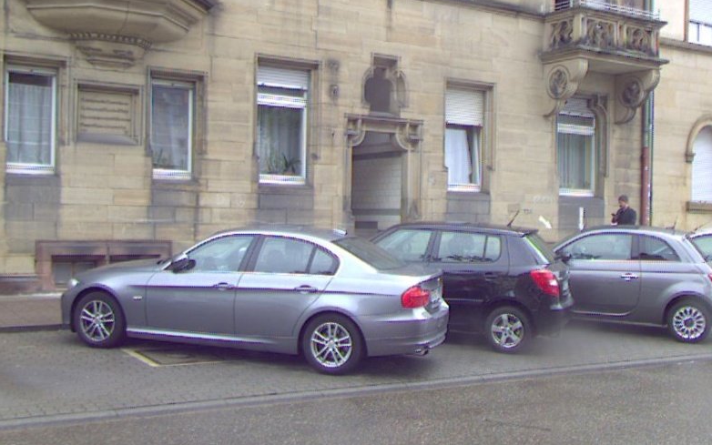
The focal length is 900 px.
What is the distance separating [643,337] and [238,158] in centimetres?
714

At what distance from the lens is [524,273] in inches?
429

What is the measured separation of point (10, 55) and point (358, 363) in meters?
7.61

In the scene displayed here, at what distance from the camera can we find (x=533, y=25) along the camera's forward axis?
19247mm

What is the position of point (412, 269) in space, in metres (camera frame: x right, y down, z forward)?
(0.58, 0.47, 9.26)

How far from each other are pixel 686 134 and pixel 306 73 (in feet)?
35.5

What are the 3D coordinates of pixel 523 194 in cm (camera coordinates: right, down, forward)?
(352, -57, 1910)

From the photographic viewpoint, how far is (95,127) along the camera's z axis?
46.3 ft

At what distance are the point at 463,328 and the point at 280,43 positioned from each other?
6.34 m

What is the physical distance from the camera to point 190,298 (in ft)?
31.2

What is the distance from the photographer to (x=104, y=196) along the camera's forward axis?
14061 millimetres

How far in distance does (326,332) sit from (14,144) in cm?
706

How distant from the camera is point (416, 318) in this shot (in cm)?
907

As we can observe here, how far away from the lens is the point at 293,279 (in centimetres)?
925

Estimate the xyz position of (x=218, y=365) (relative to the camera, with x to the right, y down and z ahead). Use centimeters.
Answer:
(-144, 142, 924)

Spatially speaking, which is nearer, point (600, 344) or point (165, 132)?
point (600, 344)

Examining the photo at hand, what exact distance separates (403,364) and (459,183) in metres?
9.76

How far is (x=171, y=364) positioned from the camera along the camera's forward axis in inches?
357

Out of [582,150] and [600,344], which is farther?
[582,150]

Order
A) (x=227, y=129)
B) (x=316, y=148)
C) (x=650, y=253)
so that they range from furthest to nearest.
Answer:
(x=316, y=148), (x=227, y=129), (x=650, y=253)

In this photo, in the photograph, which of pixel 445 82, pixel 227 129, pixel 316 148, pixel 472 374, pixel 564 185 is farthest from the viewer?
pixel 564 185

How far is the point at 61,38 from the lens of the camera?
13.6 m

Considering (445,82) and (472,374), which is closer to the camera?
(472,374)
